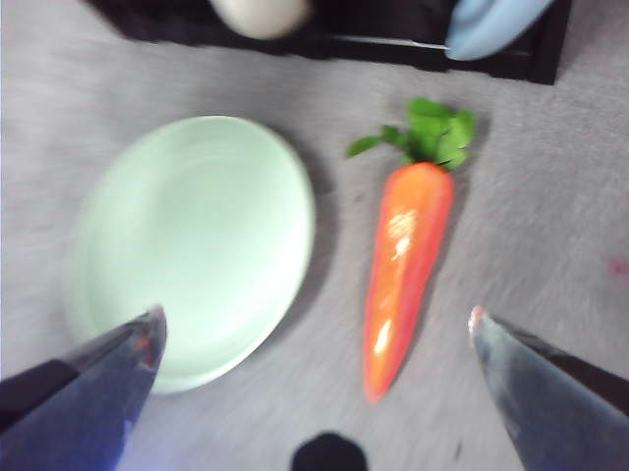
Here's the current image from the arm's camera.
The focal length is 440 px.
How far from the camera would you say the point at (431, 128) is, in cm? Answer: 27.4cm from the camera.
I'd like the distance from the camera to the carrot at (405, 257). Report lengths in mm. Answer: Somewhere near 256mm.
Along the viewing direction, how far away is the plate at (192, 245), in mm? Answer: 344mm, roughly.
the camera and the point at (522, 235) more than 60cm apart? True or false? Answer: False
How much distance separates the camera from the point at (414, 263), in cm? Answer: Somewhere near 25.7cm.
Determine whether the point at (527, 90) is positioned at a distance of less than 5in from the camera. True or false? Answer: False
